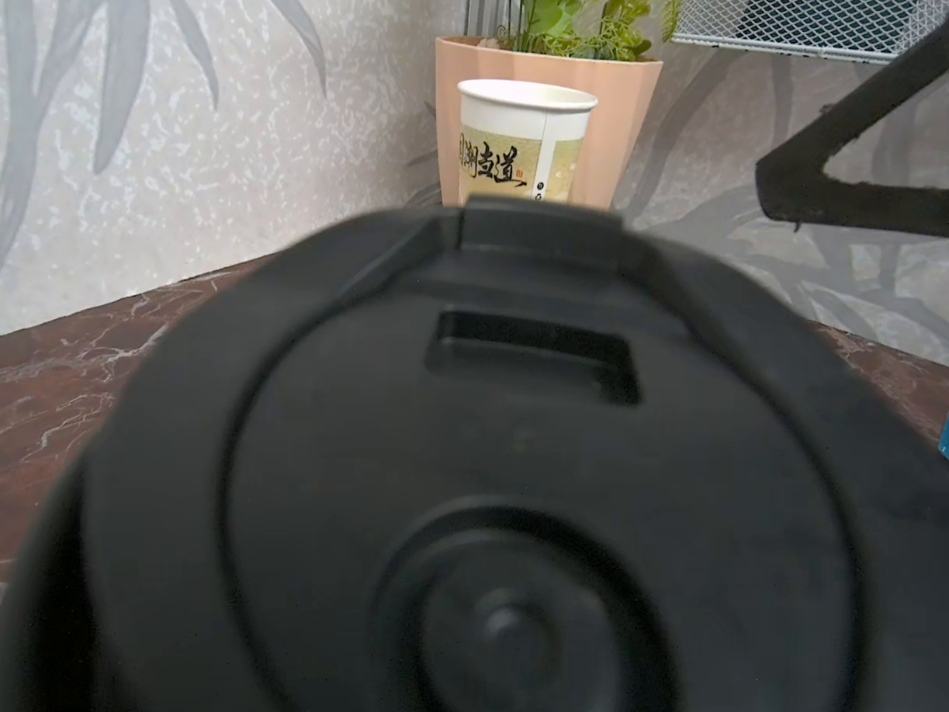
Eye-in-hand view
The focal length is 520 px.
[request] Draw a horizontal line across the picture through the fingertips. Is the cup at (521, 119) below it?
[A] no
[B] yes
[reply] A
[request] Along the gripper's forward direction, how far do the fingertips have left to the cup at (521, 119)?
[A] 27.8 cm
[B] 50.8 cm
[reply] A
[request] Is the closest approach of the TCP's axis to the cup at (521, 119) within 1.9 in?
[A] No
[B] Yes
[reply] A
